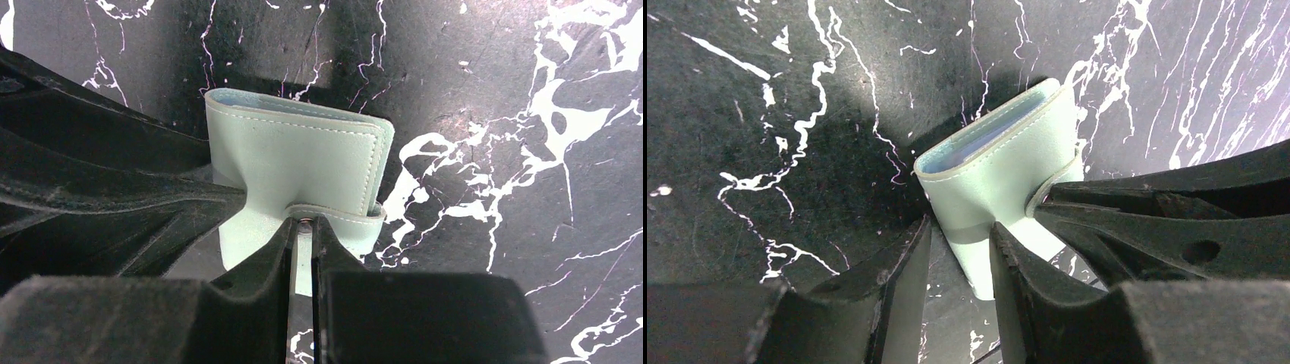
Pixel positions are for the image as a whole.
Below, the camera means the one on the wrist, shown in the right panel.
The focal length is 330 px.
[request] Tell me which of the card holder @ 1004,163 and pixel 759,114 sits nearer to the lens.
[reply] pixel 759,114
[request] the depth at pixel 1288,147, in millimetres? Just the number.
[reply] 89
[request] how much deeper in the frame is pixel 946,290 than pixel 936,149
Measure in millimetres. Just the number.
[reply] 55
[request] Is pixel 749,16 nearer to the point the photo was taken from than pixel 747,228?
[reply] Yes
[request] For this image, is pixel 677,233 less than 200 mm away from the camera?
[reply] Yes
